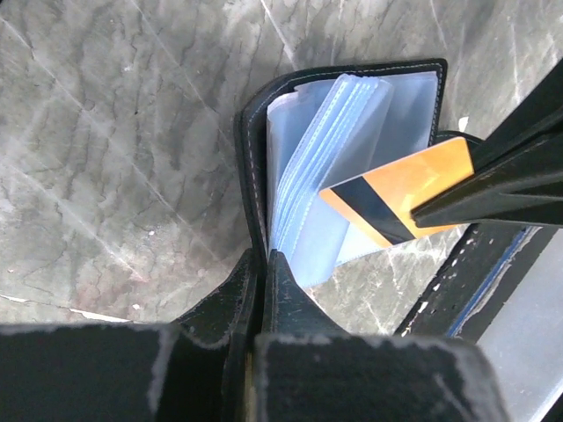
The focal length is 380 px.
Q: From the camera, how far is the spot at [512, 230] (mm)? A rough figure will do. Leave out the unit.
A: 306
Q: For the log: distance between the spot at [169, 258] and the spot at [467, 104] (mm)? A rough figure will do. Leave out the unit.
A: 185
Q: Tell me how far into the scene the spot at [398, 18] sits, measured from the camera. Give it in mm. A rough figure will do. Leave out the unit.
A: 172
Q: If I'm looking through this camera, how far away is the spot at [471, 18] (mm)? A rough figure will do. Leave out the unit.
A: 193
Q: Which is closer: the spot at [543, 69], the spot at [169, 258]?
A: spot at [169, 258]
Q: So how far is the spot at [398, 18] from the spot at [512, 230] (mm)? A rough figure will do. Leave out the unit.
A: 217
